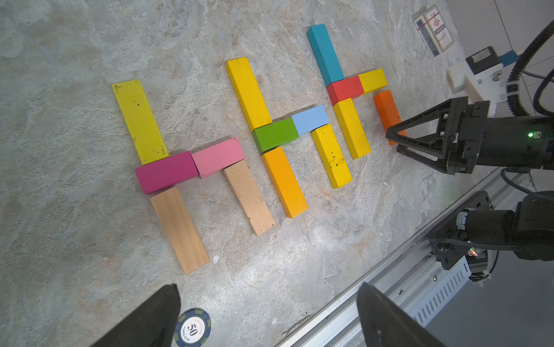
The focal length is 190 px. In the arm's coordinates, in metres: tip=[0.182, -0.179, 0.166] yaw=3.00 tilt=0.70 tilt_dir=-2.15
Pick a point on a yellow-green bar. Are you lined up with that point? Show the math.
Yellow-green bar: pixel (139, 120)
Where the gripper would land if lowered straight down: (226, 244)
Offset right in the picture ≈ -0.102 m
Offset up in the picture ≈ 0.134 m
Picture right, in the arm's axes = (cos(yaw), sin(yaw)) = (cos(3.00), sin(3.00)) = (-0.990, 0.141)
Picture up, in the arm's axes = (-sin(yaw), cos(yaw)) = (-0.141, -0.990)
Move = offset right · picture right + offset up · picture up = -0.102 · (-0.990, 0.141) + 0.134 · (-0.141, -0.990) = (0.082, -0.147) m
New position = tip + move = (0.182, -0.179) + (0.082, -0.147) = (0.264, -0.326) m
Distance to move = √(0.082² + (-0.147)²) = 0.168 m
Lined up (within 0.02 m)? 0.168 ≥ 0.02, so no
